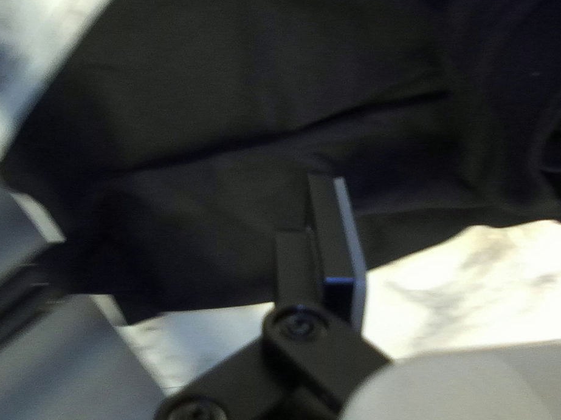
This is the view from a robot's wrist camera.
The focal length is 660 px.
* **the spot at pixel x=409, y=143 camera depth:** 13 inches.
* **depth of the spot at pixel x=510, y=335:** 14 inches.
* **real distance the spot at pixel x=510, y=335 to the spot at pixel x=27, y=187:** 16 inches.
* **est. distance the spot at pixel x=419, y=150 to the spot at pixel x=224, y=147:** 5 inches.
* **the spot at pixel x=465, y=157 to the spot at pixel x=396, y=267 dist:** 4 inches.
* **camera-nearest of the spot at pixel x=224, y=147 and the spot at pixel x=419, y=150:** The spot at pixel x=419, y=150.
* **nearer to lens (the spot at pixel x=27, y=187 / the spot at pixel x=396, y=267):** The spot at pixel x=396, y=267.
